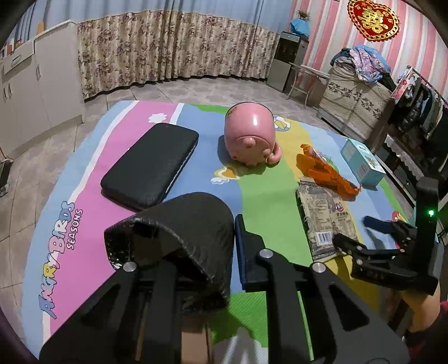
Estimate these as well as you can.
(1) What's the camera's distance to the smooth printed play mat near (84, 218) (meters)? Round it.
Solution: 0.14 meters
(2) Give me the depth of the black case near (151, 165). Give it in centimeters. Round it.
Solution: 20 centimeters
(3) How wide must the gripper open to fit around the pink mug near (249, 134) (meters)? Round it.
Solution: 0.07 meters
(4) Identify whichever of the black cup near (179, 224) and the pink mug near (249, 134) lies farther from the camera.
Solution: The pink mug
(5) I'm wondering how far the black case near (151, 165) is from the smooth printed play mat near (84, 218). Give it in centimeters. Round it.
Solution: 10 centimeters
